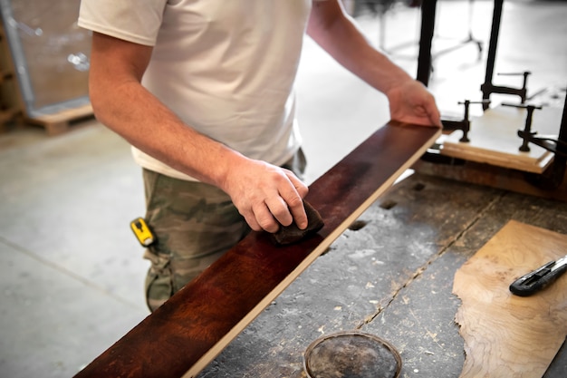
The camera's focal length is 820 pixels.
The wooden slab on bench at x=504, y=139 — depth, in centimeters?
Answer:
About 238.8 centimeters from the camera.
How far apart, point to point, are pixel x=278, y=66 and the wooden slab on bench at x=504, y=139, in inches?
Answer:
They're about 28.3 inches apart.
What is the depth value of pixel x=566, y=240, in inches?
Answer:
That's 81.4 inches.
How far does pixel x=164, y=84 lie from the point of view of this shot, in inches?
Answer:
About 82.9 inches from the camera.
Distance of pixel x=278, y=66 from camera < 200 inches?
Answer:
yes
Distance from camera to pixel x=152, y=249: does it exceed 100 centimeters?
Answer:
yes
